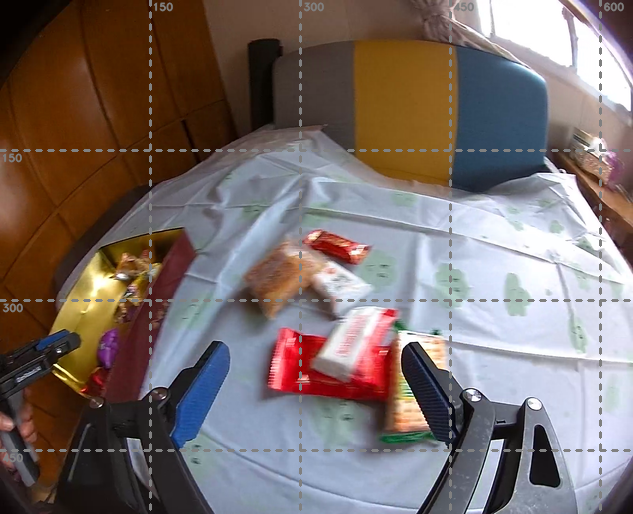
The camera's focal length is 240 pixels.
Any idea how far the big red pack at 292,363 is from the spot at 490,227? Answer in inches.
roughly 13.8 in
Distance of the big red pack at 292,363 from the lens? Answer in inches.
roughly 8.2 in
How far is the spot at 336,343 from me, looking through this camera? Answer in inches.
roughly 7.7 in
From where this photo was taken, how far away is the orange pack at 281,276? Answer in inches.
roughly 9.8 in
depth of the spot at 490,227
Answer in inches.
roughly 12.1 in
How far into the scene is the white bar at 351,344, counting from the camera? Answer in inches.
roughly 7.6 in
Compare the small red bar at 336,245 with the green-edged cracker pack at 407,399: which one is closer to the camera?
the green-edged cracker pack
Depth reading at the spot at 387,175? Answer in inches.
roughly 33.3 in
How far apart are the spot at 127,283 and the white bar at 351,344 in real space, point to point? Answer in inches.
roughly 15.3 in
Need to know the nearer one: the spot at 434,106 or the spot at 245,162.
the spot at 245,162
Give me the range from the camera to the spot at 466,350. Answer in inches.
roughly 8.0 in
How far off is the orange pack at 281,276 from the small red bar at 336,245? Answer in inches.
roughly 3.3 in
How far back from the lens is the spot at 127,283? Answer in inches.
roughly 13.2 in
